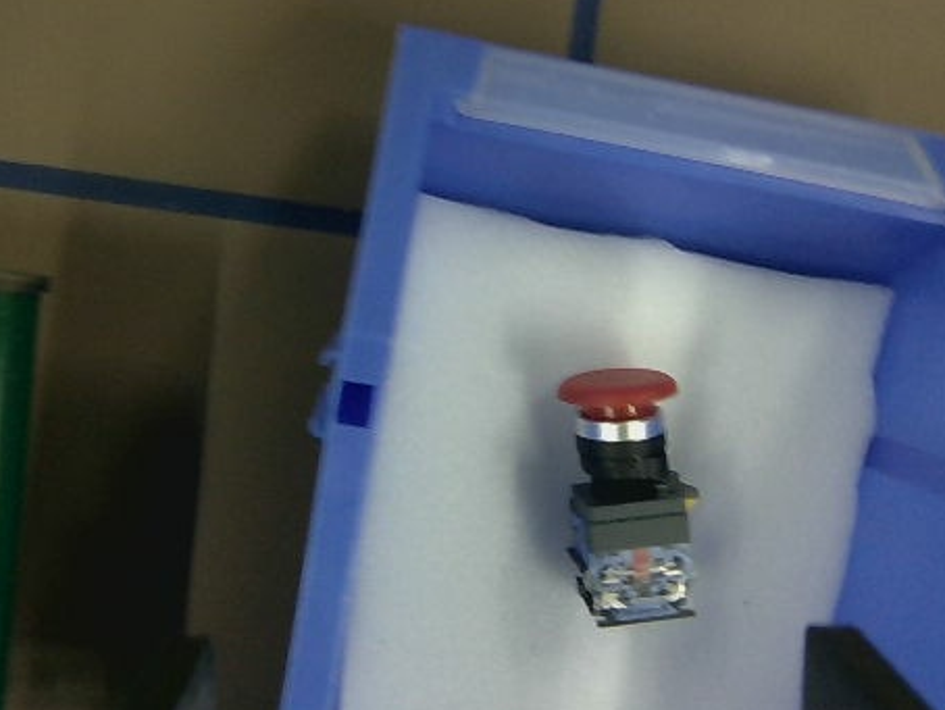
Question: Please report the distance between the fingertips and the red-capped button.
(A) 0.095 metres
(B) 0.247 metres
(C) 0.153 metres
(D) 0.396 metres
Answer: C

